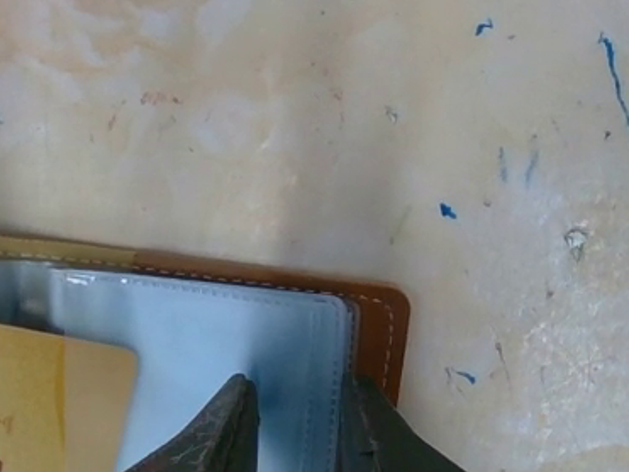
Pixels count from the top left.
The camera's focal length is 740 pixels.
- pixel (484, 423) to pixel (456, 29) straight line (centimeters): 7.9
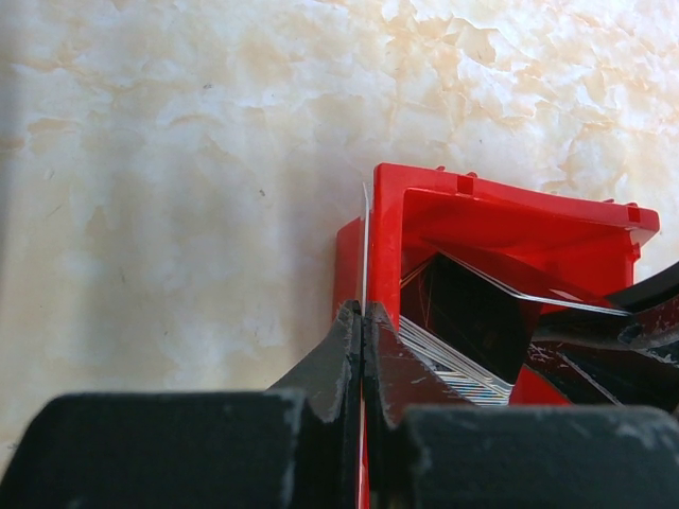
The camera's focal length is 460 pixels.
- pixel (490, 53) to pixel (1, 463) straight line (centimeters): 32.4
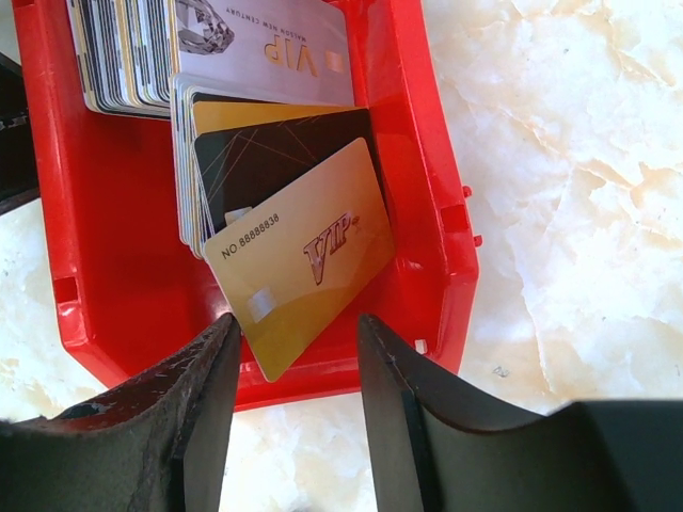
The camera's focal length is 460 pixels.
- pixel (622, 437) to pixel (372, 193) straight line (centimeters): 15.3
